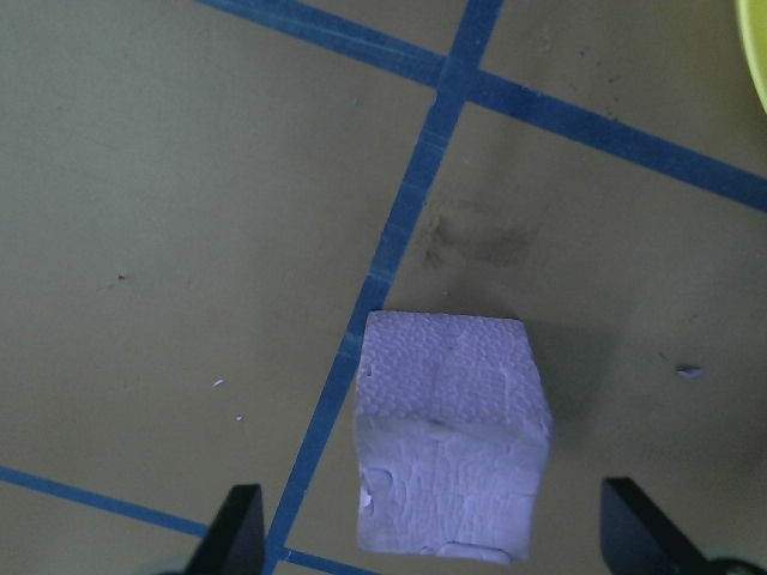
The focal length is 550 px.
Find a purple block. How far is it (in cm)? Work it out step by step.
Position in the image: (451, 430)
Edge pixels: (353, 430), (549, 445)
Size in pixels = sqrt((549 - 353)^2 + (445 - 430)^2) = 197 px
True size ≈ 5.7 cm
Distance = focal length * true size / size in pixels = 550 * 5.7 / 197 = 15.9 cm
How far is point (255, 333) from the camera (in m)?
0.219
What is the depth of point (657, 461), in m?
0.238
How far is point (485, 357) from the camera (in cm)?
18.8
